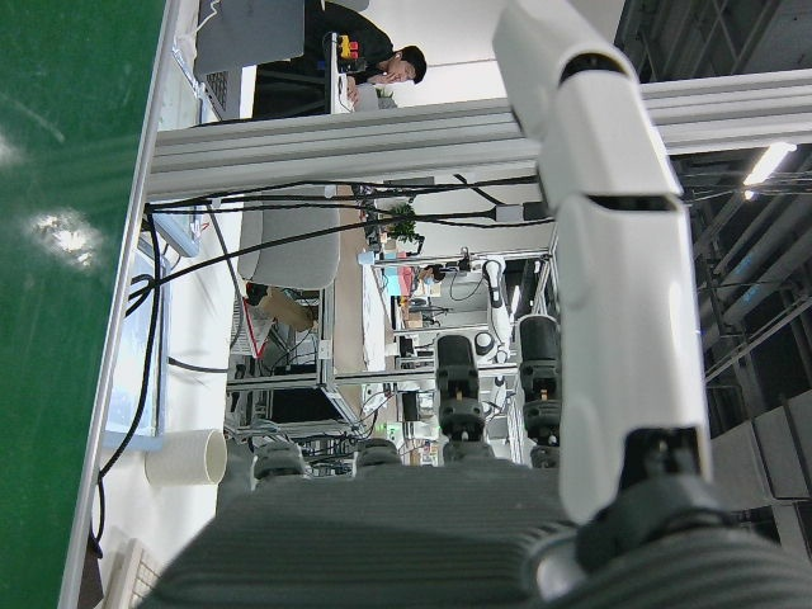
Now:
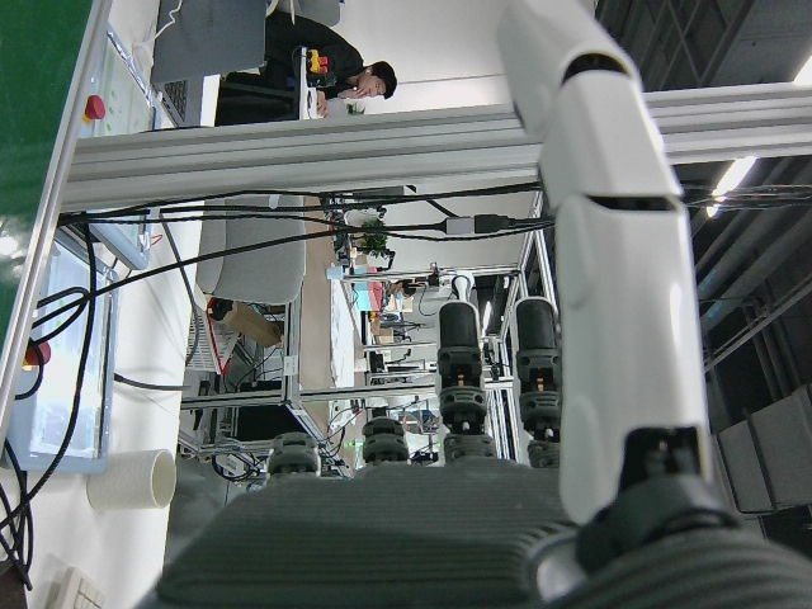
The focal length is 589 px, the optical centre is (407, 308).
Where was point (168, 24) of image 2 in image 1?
[210, 16]
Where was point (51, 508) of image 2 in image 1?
[115, 483]
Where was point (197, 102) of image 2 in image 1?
[236, 91]
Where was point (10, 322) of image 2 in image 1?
[110, 308]
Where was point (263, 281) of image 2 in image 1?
[299, 266]
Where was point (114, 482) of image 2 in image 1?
[170, 459]
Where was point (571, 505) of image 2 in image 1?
on the gripper
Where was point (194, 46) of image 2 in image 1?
[236, 37]
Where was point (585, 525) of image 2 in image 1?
on the gripper
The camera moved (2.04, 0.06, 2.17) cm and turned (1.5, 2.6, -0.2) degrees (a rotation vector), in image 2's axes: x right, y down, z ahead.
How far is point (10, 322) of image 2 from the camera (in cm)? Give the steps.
Same point in image 1: (110, 308)
Lens distortion: small
Without the rotation = (110, 308) rotated by (-1.5, -2.6, 0.2) degrees = (76, 323)
Parallax in x = 76 - 10 = 66 px
Pixels from centre = 76 - 407 = -331 px
Depth = (focal length * move right - pixels from centre * move ahead) / parallax = (589 * 2.04 - (-331) * 2.17) / 66 = (1201.56 - (-718.27)) / 66 = 1919.83 / 66 = 29.1 cm
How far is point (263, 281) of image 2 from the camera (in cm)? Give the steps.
Same point in image 1: (299, 266)
Lens distortion: small
Without the rotation = (299, 266) rotated by (-1.5, -2.6, 0.2) degrees = (271, 281)
Parallax in x = 271 - 263 = 8 px, too small to triangulate
Depth by eye ≈ 177.1 cm
